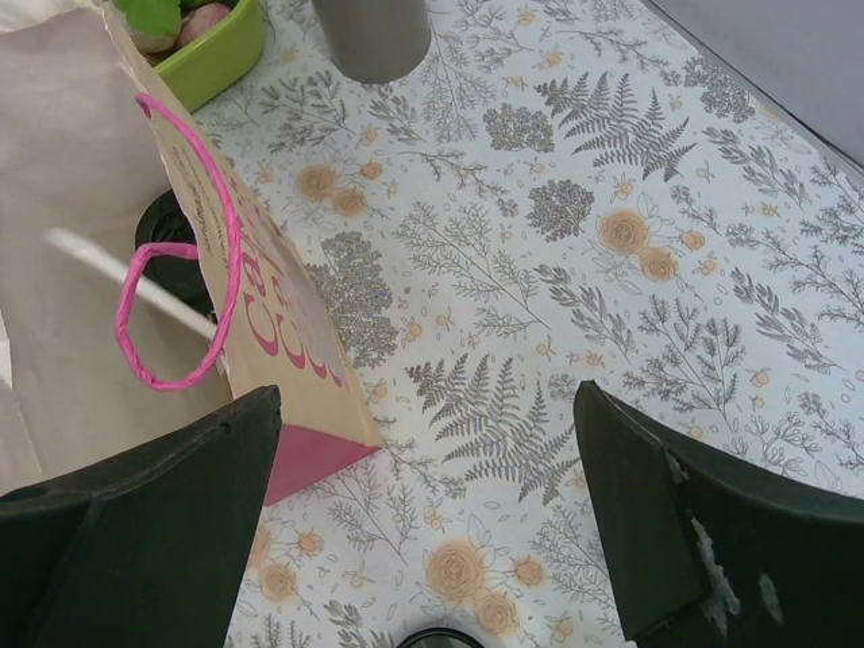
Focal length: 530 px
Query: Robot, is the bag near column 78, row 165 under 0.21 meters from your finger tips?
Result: no
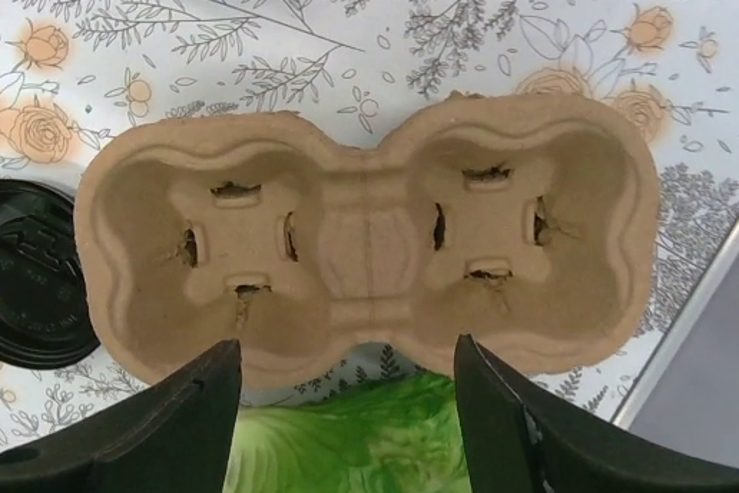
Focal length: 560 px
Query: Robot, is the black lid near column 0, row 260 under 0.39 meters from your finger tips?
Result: yes
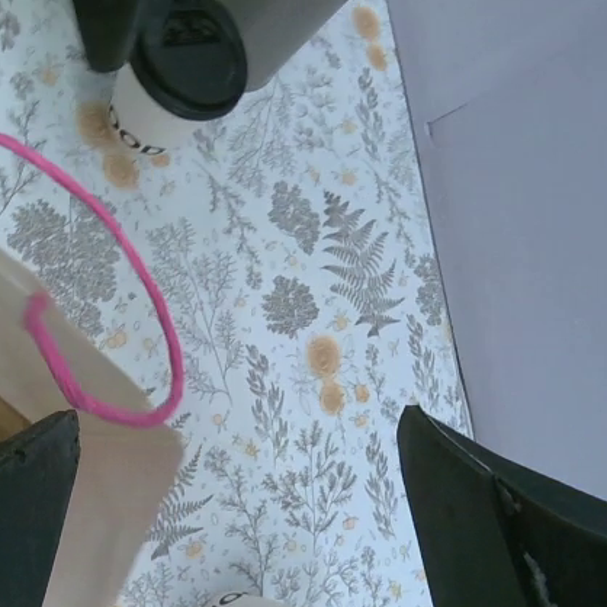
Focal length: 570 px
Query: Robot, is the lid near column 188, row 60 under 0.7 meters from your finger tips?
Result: yes
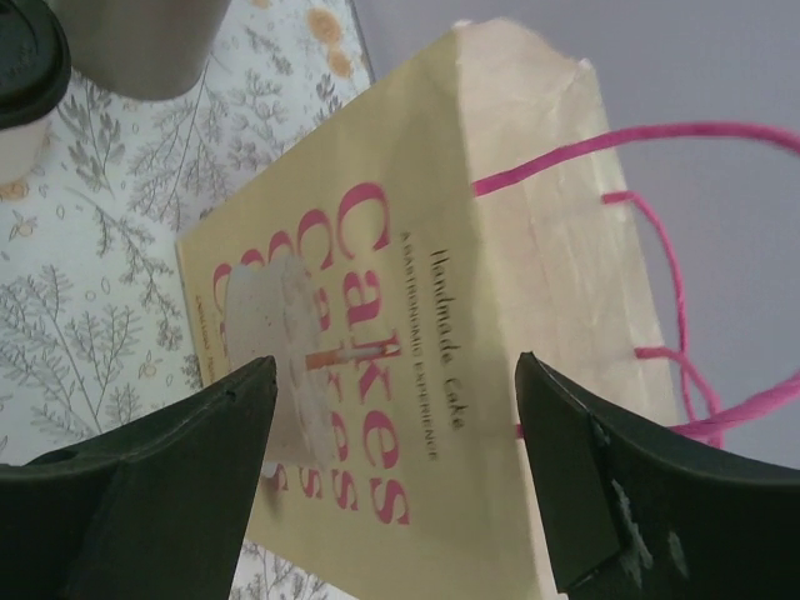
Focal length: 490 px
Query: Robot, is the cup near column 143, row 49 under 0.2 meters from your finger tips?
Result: no
